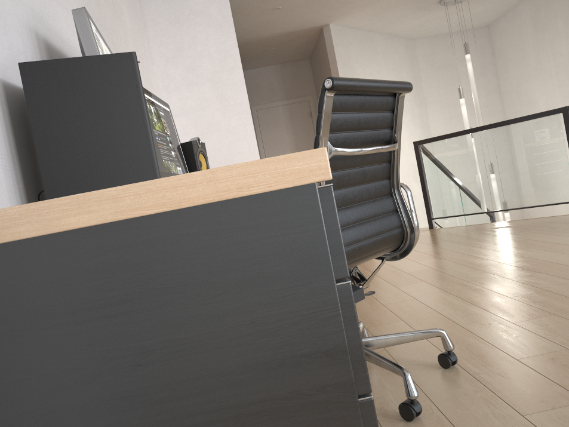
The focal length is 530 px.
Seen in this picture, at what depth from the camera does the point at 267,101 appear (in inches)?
323

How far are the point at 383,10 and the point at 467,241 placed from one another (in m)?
3.40

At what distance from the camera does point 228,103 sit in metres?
3.64

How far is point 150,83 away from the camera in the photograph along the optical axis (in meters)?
3.36

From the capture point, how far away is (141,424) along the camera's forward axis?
2.16 feet

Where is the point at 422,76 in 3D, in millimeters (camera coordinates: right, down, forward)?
(2175, -2166, 8352)

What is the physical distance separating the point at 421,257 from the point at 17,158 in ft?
11.5

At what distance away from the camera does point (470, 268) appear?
11.3ft

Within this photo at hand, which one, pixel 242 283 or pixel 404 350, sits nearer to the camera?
pixel 242 283

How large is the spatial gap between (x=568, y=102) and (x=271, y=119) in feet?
13.4

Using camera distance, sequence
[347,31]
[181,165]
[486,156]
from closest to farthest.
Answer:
[181,165]
[486,156]
[347,31]

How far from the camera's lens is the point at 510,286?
2.79 meters

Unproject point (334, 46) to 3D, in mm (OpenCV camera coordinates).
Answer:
(632, -2103, 6671)

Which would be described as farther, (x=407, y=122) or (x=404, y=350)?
(x=407, y=122)

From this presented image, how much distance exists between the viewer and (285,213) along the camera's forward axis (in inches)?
26.1

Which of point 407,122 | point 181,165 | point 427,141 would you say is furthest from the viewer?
point 407,122

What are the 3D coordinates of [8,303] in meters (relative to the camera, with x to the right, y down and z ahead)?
(-0.34, 0.11, 0.65)

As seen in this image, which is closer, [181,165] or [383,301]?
[181,165]

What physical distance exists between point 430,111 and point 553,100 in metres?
1.82

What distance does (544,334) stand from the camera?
78.4 inches

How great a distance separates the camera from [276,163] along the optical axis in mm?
661

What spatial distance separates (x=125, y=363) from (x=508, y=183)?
5336mm

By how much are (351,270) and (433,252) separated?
256 cm
